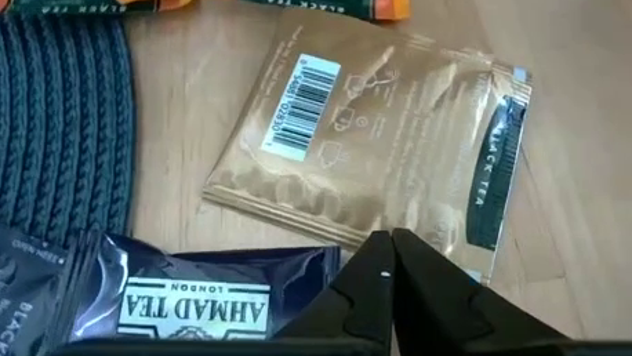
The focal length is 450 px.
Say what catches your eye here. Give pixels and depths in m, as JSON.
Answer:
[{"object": "gold sachet", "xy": [376, 141], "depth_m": 0.115}, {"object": "tabletop", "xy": [624, 129], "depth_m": 0.112}]

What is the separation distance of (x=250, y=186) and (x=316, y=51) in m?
0.044

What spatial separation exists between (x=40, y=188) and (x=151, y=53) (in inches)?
1.90

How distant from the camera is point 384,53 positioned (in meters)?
0.126

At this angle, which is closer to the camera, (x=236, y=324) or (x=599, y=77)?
(x=236, y=324)

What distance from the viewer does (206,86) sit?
0.129 meters

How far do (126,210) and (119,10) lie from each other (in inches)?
2.56

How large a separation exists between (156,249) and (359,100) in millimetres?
63

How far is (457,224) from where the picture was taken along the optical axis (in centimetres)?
10.5

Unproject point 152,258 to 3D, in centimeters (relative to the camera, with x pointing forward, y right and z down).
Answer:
(10.6, -3.7, 1.9)

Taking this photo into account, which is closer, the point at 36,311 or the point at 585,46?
the point at 36,311

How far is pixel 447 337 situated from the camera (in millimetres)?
64

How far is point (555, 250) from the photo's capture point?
0.333 ft

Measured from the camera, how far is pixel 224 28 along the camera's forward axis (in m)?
0.138

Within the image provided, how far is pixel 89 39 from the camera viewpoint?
0.138 meters

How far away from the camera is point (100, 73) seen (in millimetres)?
133

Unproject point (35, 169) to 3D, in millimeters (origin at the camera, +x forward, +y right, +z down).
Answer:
(122, -73, -2)

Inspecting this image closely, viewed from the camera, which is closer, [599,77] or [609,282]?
[609,282]
